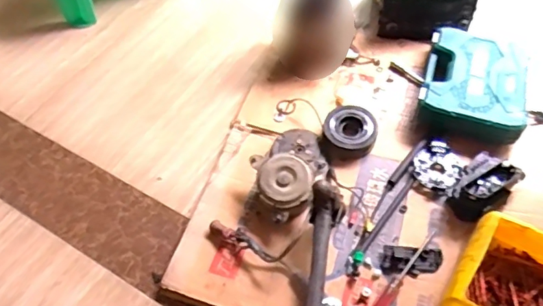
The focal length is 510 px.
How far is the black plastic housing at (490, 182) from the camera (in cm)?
88.3
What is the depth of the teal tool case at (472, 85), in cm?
103.2
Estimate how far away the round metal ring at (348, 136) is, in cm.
99.2
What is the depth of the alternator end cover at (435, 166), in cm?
94.1
